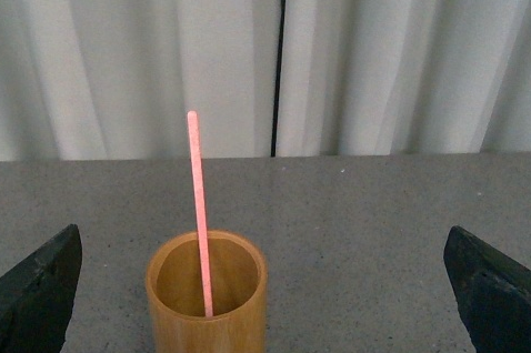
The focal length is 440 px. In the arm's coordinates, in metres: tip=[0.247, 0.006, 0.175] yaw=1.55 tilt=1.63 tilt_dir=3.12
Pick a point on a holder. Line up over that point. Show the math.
Holder: at (203, 345)
Where the gripper would land: below the picture
Error right in the picture ≈ -0.022 m
Error up in the picture ≈ 0.102 m
Picture right, in the arm's axes = (cos(yaw), sin(yaw)) = (cos(1.55), sin(1.55)) = (0.021, 1.000)
Picture up, in the arm's axes = (-sin(yaw), cos(yaw)) = (-1.000, 0.021)
Move = error right × picture right + error up × picture up = -0.022 × (0.021, 1.000) + 0.102 × (-1.000, 0.021) = (-0.102, -0.020) m
Target = tip + move = (0.247, 0.006) + (-0.102, -0.020) = (0.145, -0.014) m
Length of the move = √((-0.102)² + (-0.020)²) = 0.104 m
Lined up to begin with (within 0.02 m)? 0.104 ≥ 0.02, so no
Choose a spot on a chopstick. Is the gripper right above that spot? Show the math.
Chopstick: at (199, 212)
Where the gripper would land: below the picture
Error right in the picture ≈ -0.025 m
Error up in the picture ≈ 0.175 m
Picture right, in the arm's axes = (cos(yaw), sin(yaw)) = (cos(1.55), sin(1.55)) = (0.021, 1.000)
Picture up, in the arm's axes = (-sin(yaw), cos(yaw)) = (-1.000, 0.021)
Move = error right × picture right + error up × picture up = -0.025 × (0.021, 1.000) + 0.175 × (-1.000, 0.021) = (-0.176, -0.021) m
Target = tip + move = (0.247, 0.006) + (-0.176, -0.021) = (0.071, -0.015) m
Length of the move = √((-0.176)² + (-0.021)²) = 0.177 m
Lined up (within 0.02 m)? 0.177 ≥ 0.02, so no
